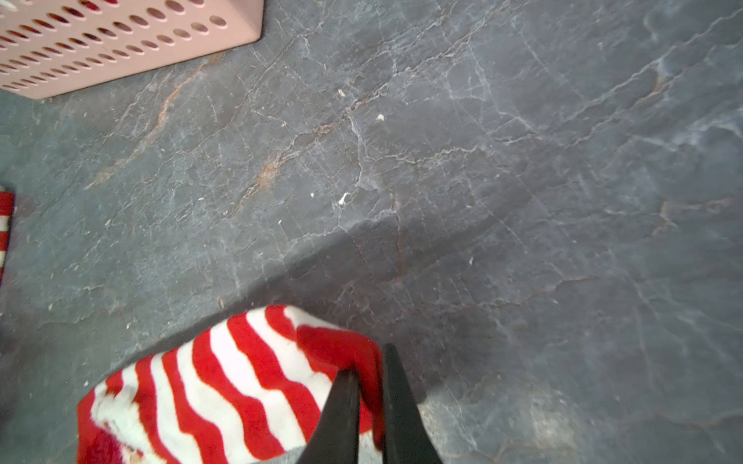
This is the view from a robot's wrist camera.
<question>In the camera image, does the striped Santa sock at (223, 400) fail to be on the gripper's right? Format: JSON</question>
<answer>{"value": "yes"}</answer>
<question>Pushing the pink basket at (71, 44) rightward: does that bring it nearer the image centre? Format: JSON</question>
<answer>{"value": "yes"}</answer>
